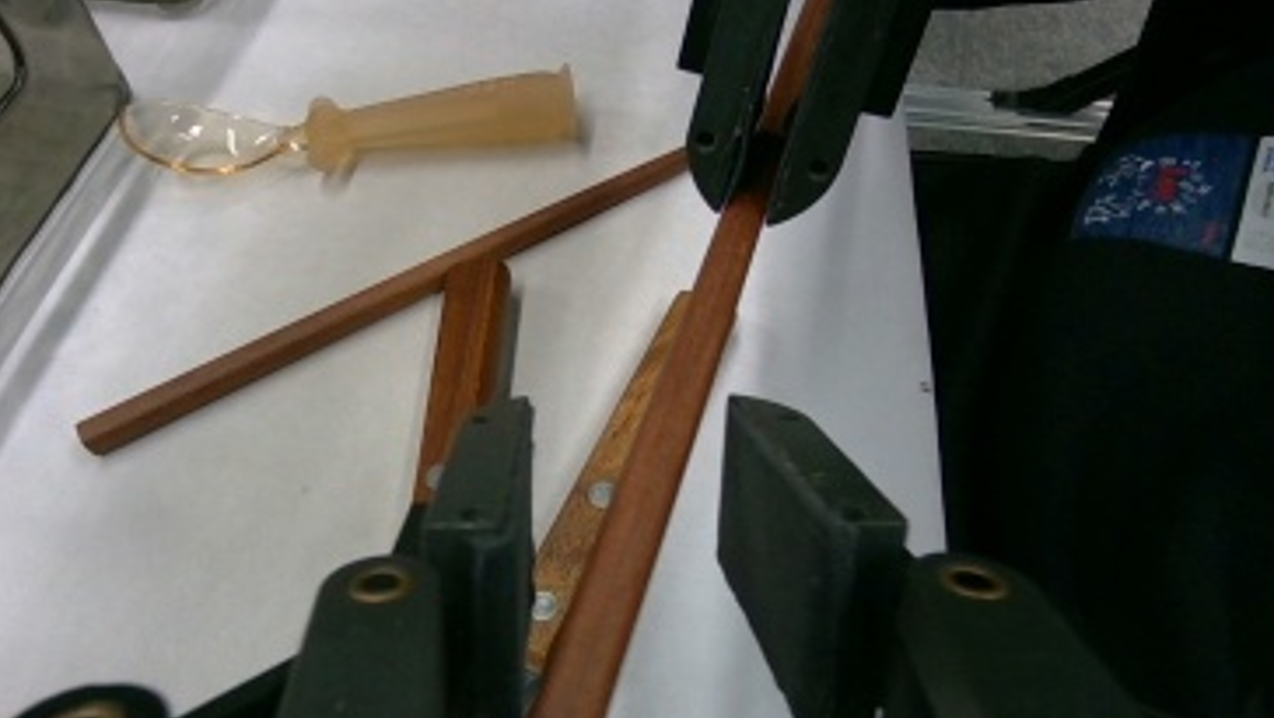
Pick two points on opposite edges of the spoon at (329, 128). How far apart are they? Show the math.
Physical size: about 13.4 cm
Endpoints: (132, 145), (571, 109)
Size in the image = sqrt((571 - 132)^2 + (145 - 109)^2) = 440 px
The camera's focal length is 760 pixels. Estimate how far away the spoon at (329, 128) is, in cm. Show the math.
Depth = focal length * physical size / size in the image = 760 * 13.4 / 440 = 23.1 cm
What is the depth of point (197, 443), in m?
0.18
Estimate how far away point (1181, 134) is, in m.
0.24
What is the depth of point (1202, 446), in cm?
19.6
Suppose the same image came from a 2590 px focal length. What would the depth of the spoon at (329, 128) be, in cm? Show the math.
Depth = focal length * physical size / size in the image = 2590 * 13.4 / 440 = 78.9 cm
